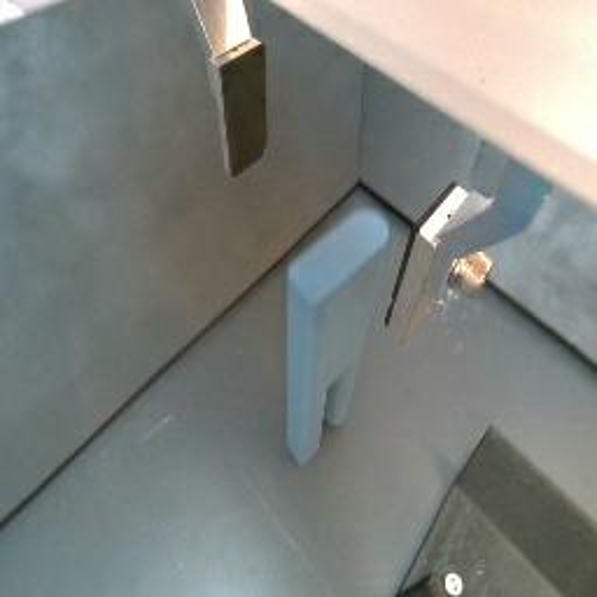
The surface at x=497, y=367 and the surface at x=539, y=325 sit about 6 cm from each other.
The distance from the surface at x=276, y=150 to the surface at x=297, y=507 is 24 cm.
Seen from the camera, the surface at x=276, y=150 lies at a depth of 35 cm.
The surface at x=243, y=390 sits 30 cm from the camera.
